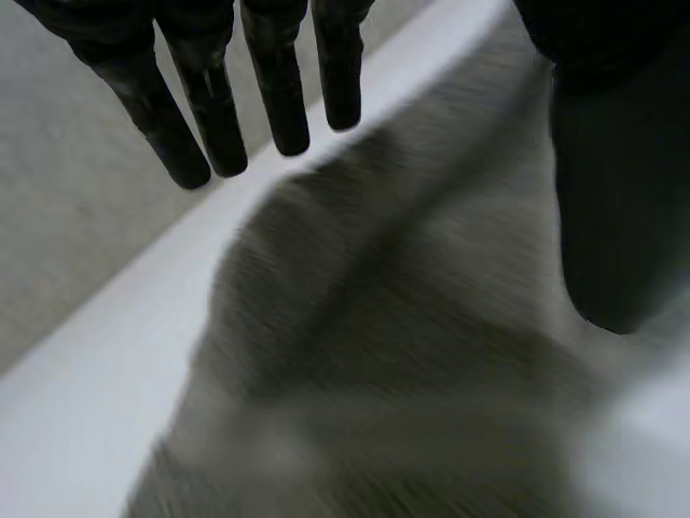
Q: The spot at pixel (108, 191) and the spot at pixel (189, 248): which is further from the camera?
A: spot at pixel (108, 191)
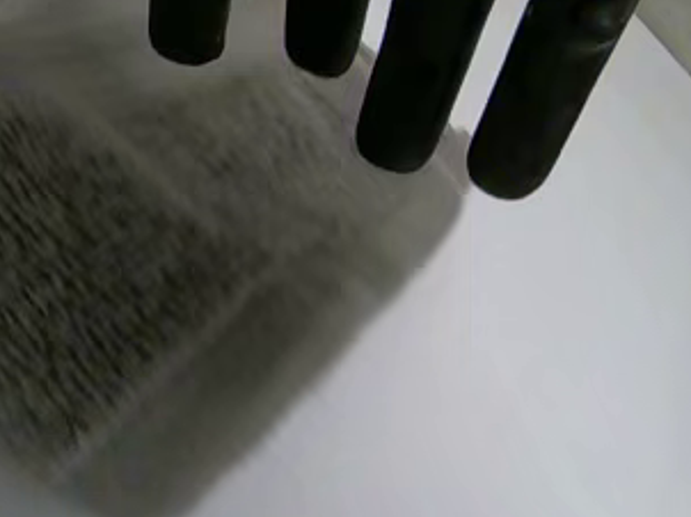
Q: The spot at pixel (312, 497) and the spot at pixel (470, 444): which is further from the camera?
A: spot at pixel (470, 444)
